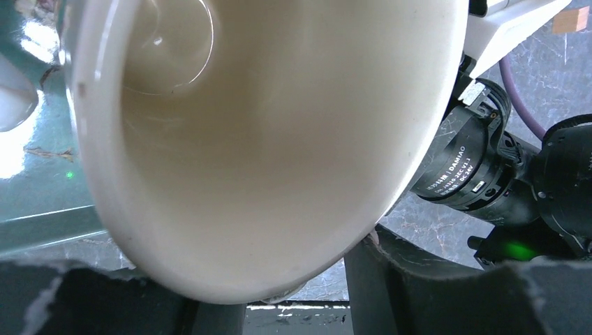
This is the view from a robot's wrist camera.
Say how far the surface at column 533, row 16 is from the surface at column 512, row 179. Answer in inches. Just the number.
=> 3.2
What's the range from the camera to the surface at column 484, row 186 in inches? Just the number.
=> 6.4
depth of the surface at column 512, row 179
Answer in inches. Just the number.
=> 6.4
